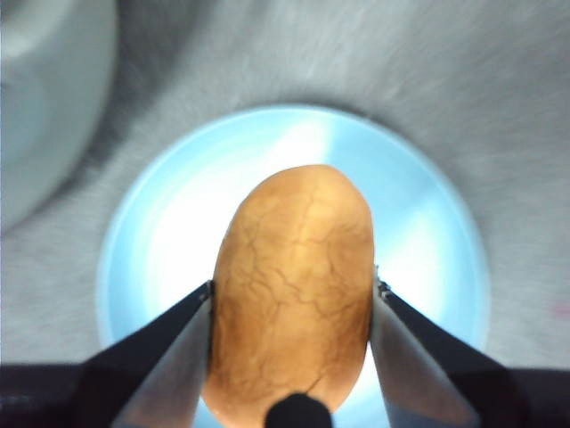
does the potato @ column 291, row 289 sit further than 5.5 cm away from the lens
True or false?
True
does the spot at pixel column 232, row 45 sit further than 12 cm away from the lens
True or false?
True
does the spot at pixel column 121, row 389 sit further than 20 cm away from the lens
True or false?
False
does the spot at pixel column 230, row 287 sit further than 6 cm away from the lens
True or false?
True
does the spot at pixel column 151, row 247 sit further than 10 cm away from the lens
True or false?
True
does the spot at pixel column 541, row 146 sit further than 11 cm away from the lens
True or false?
True
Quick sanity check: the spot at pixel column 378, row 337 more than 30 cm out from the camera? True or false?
False
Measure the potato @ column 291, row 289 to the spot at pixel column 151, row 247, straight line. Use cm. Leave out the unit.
14.7
